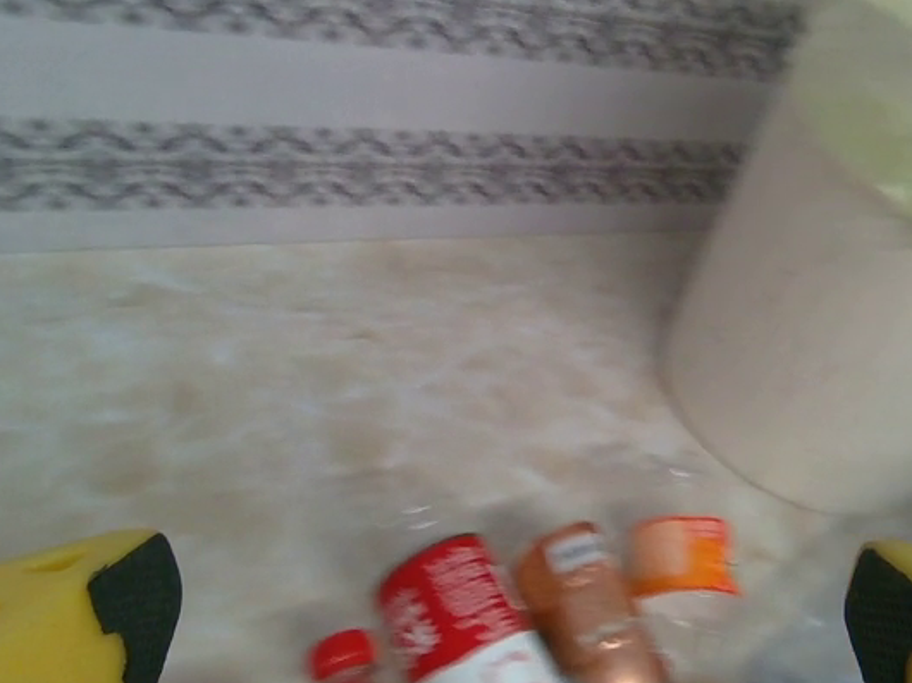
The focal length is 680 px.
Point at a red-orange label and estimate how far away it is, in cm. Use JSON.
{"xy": [680, 553], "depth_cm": 36.6}
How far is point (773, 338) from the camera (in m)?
0.420
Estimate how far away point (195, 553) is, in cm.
35.6
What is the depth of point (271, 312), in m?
0.493
